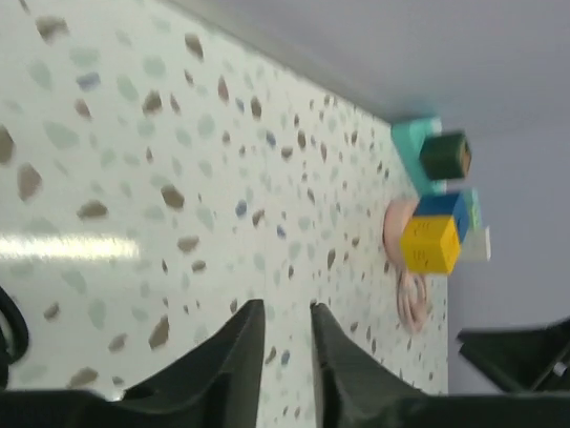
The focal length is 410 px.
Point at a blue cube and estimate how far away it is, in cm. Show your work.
Pixel: (450, 203)
Edge pixels: (424, 196), (469, 222)
Size in pixels = √((469 - 424)² + (222 - 196)²) = 52 px
Actual size ≈ 7.7 cm
Depth = focal length × actual size / size in pixels = 410 × 7.7 / 52 = 60.7 cm
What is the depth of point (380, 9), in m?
0.358
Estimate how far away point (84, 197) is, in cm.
26.2
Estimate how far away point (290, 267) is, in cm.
42.1
